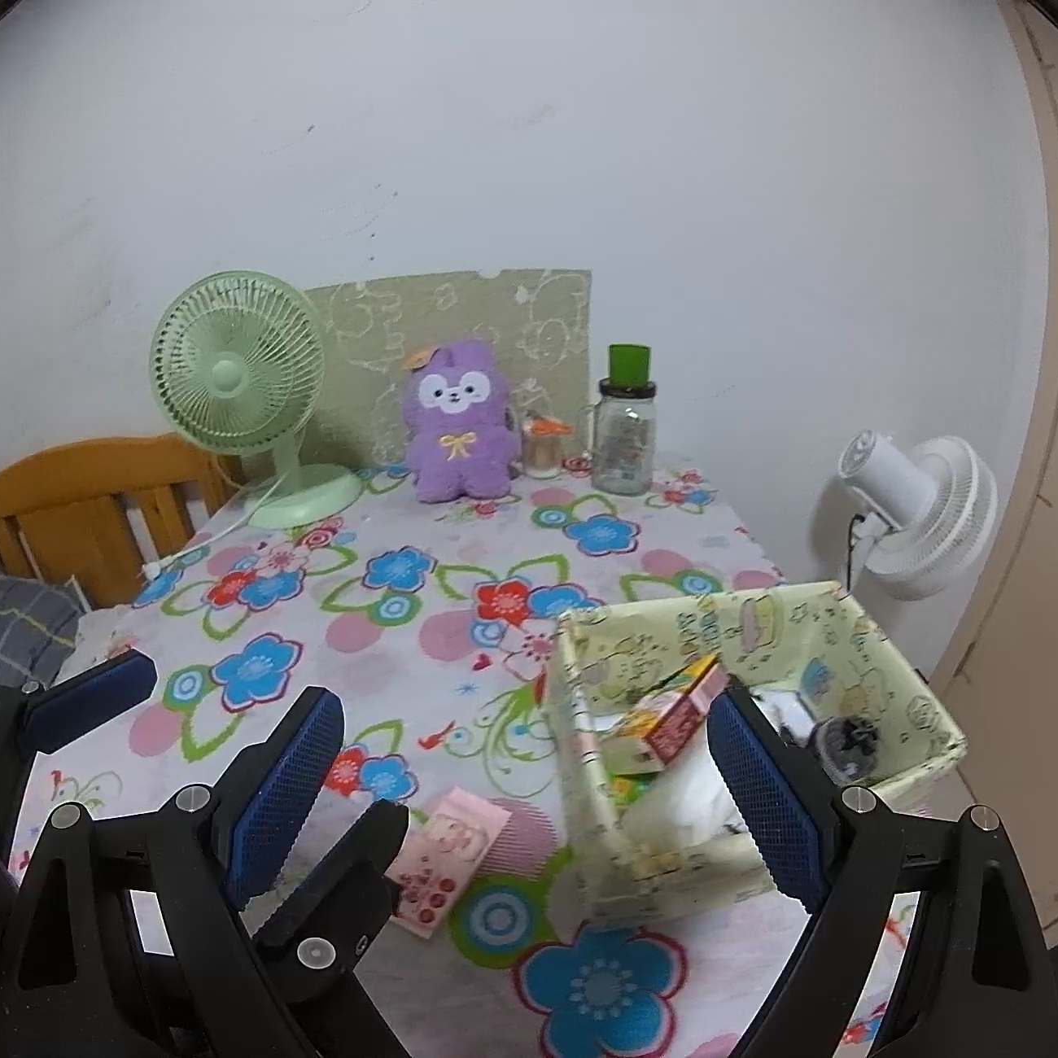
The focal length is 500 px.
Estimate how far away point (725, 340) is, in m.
0.655
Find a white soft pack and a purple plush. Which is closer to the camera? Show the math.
White soft pack: at (692, 782), depth ≈ 19.4 cm
Purple plush: at (460, 424), depth ≈ 59.5 cm
Depths: 19.4 < 59.5
Closer to the camera: white soft pack
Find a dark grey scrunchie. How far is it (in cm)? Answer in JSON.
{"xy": [846, 741], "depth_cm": 22.3}
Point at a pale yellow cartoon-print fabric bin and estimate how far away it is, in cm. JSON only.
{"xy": [708, 623], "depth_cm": 28.4}
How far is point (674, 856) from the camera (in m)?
0.151
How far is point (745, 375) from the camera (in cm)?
68.3
